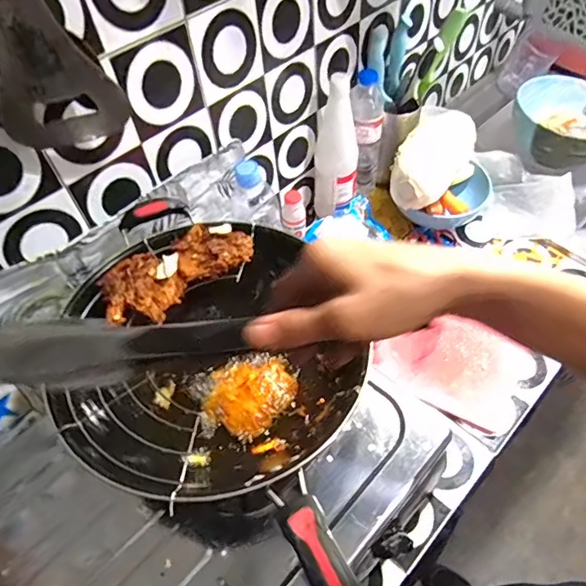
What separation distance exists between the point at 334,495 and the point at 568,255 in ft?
2.012

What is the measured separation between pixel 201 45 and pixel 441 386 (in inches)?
21.07

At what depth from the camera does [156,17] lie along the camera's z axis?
20.96 inches

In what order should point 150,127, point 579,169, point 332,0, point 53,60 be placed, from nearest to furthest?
1. point 53,60
2. point 150,127
3. point 332,0
4. point 579,169

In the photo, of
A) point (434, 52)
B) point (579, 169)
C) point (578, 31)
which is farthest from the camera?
point (578, 31)

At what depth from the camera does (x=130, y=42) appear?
0.525 metres

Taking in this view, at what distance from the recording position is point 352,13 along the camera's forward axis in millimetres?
720

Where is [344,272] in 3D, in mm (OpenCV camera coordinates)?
(30, -11, 273)

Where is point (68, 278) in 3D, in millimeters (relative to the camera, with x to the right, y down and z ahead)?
(-263, -14, 605)

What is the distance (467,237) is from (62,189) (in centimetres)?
64.2

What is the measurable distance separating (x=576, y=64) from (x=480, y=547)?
47.64 inches

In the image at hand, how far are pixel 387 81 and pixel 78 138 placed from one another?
1.656ft

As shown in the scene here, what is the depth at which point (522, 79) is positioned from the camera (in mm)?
1021

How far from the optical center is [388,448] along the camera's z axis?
0.527 meters

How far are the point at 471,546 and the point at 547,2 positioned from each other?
4.277 ft

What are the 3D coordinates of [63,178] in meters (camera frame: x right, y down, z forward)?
(-0.241, -0.118, 0.554)

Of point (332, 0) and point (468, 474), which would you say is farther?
point (332, 0)

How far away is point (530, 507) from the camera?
126.9 cm

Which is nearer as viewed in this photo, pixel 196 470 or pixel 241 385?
pixel 196 470

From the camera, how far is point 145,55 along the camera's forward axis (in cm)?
55.1

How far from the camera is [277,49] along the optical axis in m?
0.671

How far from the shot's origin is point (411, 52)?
2.887 ft

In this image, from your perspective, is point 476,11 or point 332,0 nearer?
point 332,0
